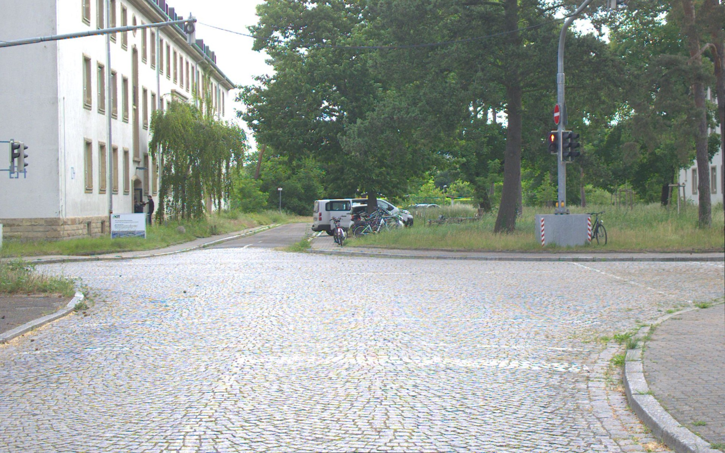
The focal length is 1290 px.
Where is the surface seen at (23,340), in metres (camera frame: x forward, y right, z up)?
(15.52, -4.03, -1.41)

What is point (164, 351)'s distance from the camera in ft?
44.9

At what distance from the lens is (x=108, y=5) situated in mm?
55830

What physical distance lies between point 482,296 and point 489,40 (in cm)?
2243

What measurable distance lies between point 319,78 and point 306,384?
44855 mm

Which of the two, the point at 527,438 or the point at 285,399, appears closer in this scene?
the point at 527,438

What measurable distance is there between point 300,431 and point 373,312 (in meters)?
9.15

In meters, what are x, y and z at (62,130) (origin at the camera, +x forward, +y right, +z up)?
(48.64, -11.18, 3.41)

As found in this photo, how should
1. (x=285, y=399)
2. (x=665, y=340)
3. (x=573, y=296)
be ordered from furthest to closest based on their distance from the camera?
(x=573, y=296), (x=665, y=340), (x=285, y=399)

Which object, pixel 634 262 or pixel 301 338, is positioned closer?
pixel 301 338

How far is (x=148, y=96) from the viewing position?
66.2m

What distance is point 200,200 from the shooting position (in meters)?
67.2

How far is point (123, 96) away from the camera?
197 ft

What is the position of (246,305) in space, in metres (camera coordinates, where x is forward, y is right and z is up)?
(19.37, -1.70, -1.25)

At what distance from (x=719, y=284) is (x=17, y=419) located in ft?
57.4

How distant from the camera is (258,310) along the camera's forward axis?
18.4 m

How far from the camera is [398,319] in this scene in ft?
55.6

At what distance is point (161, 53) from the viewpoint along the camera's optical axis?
70.2m

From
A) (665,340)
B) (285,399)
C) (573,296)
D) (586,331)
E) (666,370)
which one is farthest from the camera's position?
(573,296)

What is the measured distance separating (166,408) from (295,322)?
22.6ft

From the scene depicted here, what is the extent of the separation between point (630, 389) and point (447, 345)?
10.6 feet

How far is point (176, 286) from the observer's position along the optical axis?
2439 centimetres

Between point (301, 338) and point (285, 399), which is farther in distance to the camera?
point (301, 338)
